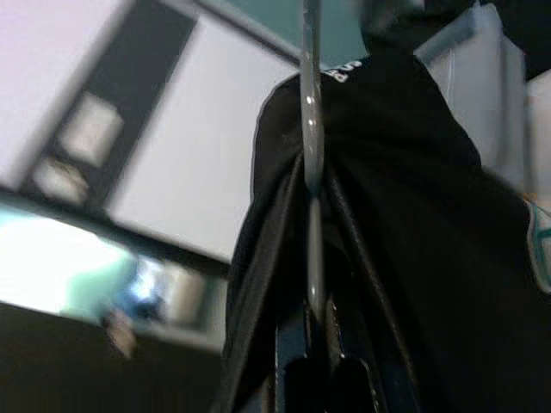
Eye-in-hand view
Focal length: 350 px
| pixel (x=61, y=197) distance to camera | 31.4 inches |
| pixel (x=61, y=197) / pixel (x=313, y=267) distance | 34.4 inches |
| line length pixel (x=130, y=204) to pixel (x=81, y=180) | 4.8 inches |
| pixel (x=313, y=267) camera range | 3.0 inches |
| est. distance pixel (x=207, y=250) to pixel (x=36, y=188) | 16.2 inches |
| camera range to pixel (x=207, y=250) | 35.3 inches |
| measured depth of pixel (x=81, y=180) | 32.2 inches |
